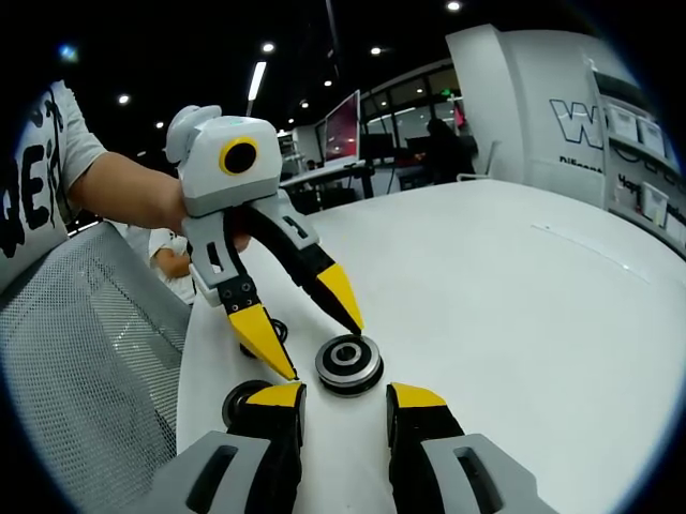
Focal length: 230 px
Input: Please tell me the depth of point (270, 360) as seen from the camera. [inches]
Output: approximately 4.5 in
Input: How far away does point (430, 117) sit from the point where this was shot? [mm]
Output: approximately 2794 mm
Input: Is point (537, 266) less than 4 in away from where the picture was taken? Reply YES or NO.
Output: NO
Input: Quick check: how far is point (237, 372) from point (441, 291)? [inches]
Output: approximately 7.8 in
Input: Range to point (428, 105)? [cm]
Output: approximately 270.8 cm
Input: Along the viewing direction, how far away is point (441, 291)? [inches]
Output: approximately 8.2 in
